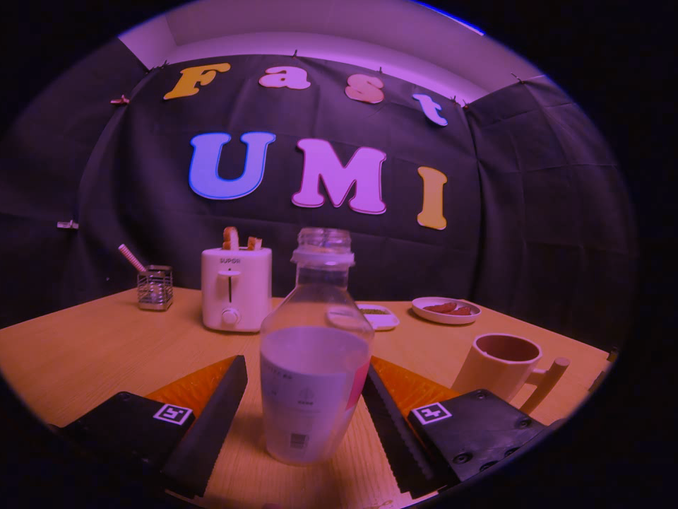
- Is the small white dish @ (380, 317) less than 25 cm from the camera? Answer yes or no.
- no
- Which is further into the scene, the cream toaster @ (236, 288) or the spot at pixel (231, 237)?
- the spot at pixel (231, 237)
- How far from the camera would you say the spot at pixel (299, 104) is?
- 76.4 cm
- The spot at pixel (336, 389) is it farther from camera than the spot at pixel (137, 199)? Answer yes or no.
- no
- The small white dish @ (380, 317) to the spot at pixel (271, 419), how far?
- 44.2 cm
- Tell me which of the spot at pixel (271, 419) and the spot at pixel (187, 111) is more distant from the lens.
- the spot at pixel (187, 111)
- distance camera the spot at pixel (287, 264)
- 74.1 cm
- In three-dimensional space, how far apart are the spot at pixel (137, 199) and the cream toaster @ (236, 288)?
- 63.4 cm
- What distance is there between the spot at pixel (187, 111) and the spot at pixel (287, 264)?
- 84.8 cm
